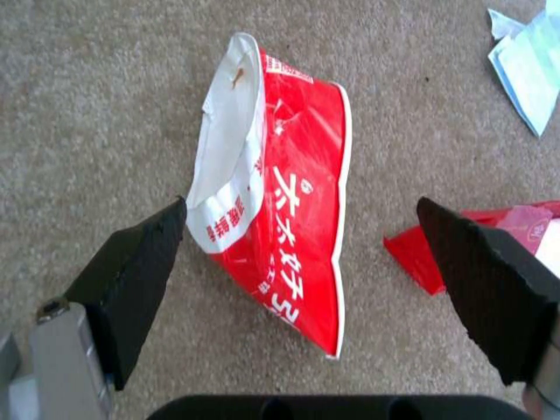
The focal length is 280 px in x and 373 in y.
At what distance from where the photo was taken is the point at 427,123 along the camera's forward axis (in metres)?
0.267

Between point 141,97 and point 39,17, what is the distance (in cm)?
7.6

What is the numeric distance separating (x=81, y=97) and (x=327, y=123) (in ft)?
0.546

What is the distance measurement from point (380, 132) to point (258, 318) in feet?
0.525

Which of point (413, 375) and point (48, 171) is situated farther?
point (413, 375)

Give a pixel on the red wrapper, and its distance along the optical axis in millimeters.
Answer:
[280,205], 176 millimeters

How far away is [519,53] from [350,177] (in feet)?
0.786

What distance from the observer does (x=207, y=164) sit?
18.4cm

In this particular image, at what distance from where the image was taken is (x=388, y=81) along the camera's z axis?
0.267 m

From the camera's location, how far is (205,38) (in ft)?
0.734

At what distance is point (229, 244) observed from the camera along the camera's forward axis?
0.478ft

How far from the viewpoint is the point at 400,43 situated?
28.4cm

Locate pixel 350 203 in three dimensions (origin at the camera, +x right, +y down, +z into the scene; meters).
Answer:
(0.055, -0.002, 0.225)

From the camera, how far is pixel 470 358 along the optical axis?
0.220m

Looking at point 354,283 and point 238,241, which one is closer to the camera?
point 238,241

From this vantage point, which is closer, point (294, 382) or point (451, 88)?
point (294, 382)

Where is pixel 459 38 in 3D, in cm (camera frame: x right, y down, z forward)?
(19.8, -14.1, 31.3)

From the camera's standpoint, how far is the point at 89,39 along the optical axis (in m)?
0.197
